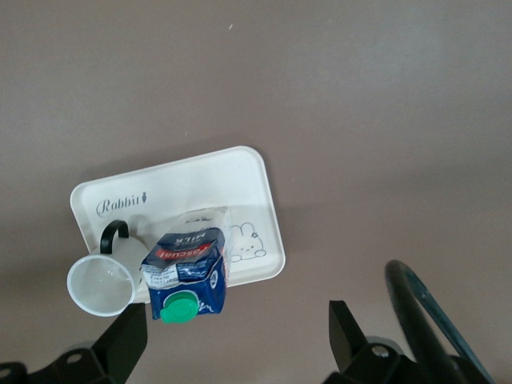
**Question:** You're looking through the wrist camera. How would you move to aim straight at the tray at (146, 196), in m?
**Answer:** 0.16 left and 0.02 up

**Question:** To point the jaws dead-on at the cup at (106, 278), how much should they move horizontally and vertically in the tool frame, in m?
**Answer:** 0.23 left and 0.11 down

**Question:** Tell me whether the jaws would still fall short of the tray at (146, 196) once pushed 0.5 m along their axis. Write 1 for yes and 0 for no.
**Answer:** 0

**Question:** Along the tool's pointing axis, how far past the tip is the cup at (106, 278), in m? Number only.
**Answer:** 0.32

